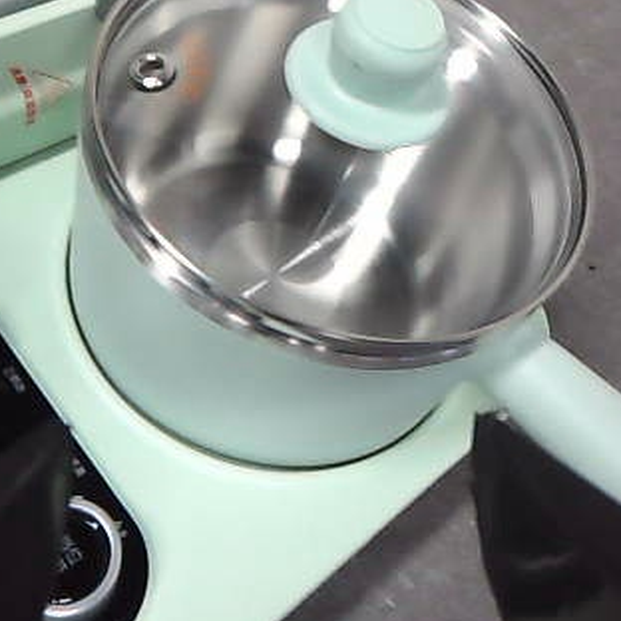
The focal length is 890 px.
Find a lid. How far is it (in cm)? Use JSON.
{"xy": [381, 110], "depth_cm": 24.6}
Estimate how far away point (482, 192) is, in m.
0.293
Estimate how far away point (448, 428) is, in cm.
32.4
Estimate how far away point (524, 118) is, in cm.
29.3
